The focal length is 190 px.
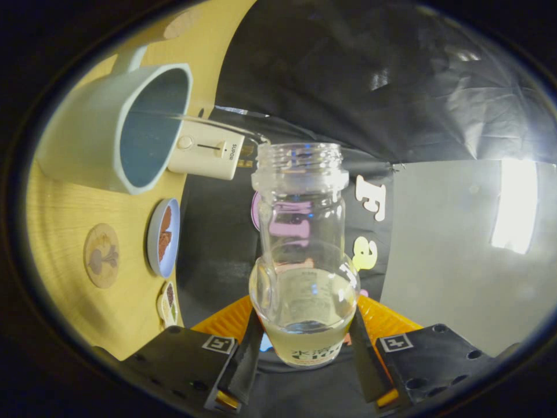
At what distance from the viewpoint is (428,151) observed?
3.080 ft

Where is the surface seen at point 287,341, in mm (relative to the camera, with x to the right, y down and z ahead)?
(1, 90, 87)

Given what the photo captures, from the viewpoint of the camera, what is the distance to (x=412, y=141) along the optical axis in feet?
2.900

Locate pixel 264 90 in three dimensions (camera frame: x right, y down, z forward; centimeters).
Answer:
(-8.4, -58.3, 67.3)

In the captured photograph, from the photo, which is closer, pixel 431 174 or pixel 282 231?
pixel 282 231

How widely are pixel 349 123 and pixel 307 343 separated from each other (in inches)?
42.61

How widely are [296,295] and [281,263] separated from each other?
20mm

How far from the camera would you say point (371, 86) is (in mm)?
523

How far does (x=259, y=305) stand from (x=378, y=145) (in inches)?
52.95

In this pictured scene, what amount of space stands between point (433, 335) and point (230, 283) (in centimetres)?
83.4

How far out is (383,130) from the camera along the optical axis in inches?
34.28

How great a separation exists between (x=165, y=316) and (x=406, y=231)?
1.773 m

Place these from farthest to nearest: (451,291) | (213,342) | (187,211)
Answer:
(451,291)
(187,211)
(213,342)

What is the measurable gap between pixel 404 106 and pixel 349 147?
0.657 meters

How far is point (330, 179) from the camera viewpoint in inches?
2.90

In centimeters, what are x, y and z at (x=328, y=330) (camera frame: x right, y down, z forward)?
(2.4, 7.6, 8.1)

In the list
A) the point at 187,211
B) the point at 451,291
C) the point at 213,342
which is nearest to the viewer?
the point at 213,342

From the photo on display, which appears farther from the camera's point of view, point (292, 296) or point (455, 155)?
point (455, 155)

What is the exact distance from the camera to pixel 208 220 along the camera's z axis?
78.6cm

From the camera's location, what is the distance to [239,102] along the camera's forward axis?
2.554 ft

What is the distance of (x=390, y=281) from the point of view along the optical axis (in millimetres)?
1444

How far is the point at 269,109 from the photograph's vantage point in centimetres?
84.4

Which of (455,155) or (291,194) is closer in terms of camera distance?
(291,194)
